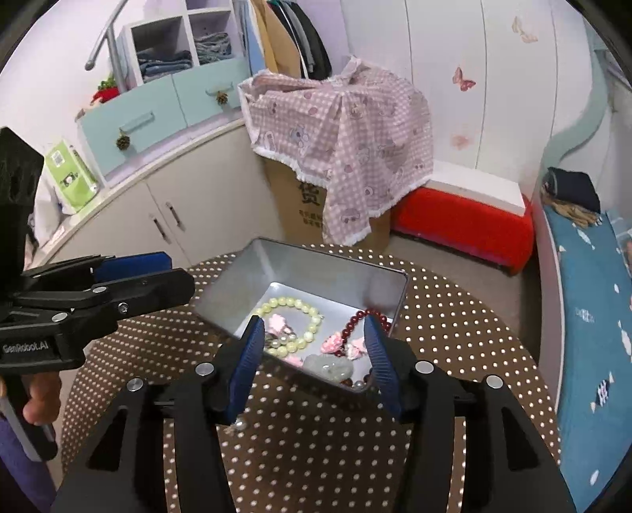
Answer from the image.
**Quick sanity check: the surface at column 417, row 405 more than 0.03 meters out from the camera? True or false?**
true

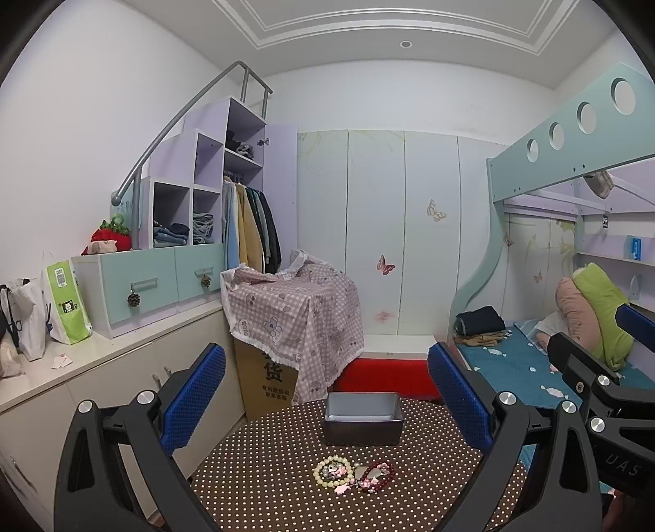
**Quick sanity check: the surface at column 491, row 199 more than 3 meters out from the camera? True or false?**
false

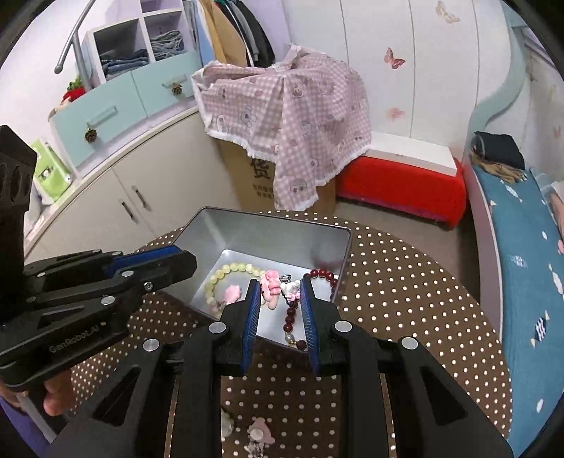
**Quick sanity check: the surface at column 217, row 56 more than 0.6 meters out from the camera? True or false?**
true

